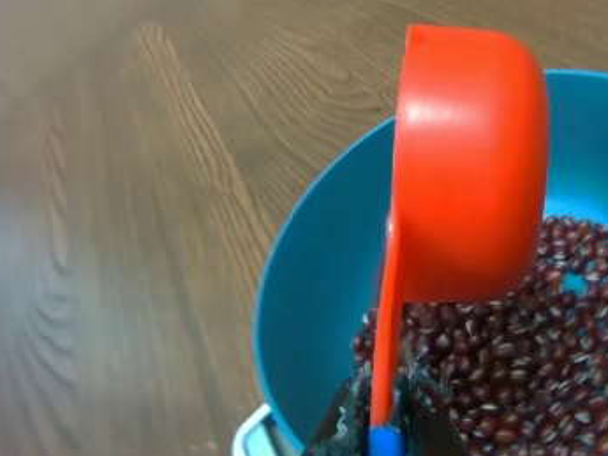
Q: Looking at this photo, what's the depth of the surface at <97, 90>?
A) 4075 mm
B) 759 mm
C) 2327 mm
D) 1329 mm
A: B)
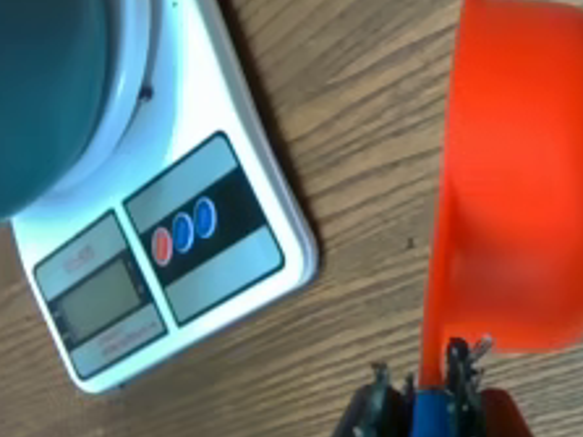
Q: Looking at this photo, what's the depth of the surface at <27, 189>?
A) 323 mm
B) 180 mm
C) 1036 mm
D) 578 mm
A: A)
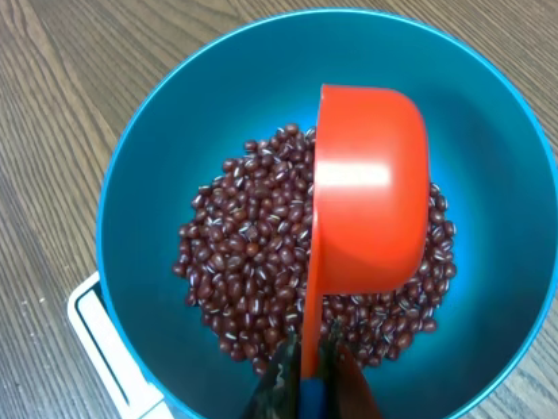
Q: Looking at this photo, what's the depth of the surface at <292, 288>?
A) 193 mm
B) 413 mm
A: A)
